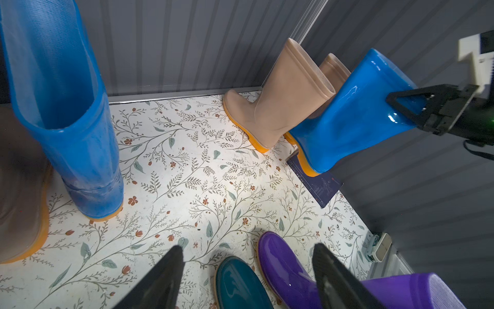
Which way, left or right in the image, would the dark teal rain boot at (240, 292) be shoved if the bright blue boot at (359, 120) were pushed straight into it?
Left.
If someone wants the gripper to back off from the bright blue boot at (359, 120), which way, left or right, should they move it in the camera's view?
Left.
